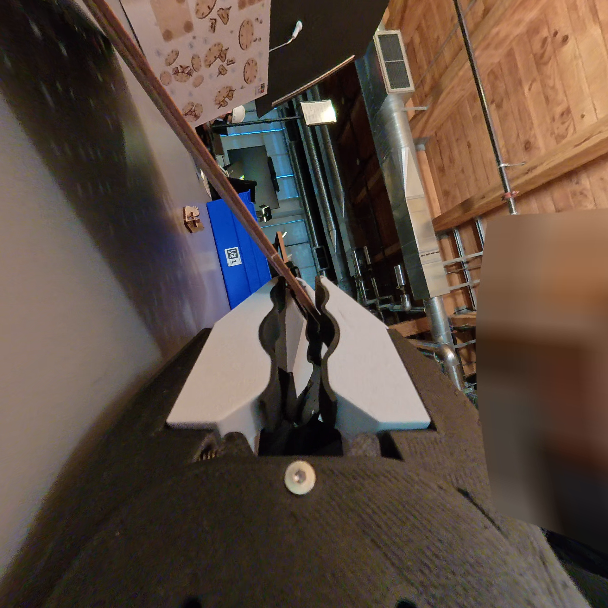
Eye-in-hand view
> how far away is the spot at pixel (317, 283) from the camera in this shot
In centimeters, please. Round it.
13 centimeters.
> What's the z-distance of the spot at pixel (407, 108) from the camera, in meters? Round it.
2.82 meters.
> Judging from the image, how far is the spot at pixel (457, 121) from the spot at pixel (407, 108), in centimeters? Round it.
63 centimeters.
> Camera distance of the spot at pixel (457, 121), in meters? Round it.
2.92 meters.
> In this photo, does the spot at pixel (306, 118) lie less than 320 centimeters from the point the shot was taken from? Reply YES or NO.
YES.
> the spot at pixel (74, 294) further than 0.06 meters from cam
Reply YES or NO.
YES.
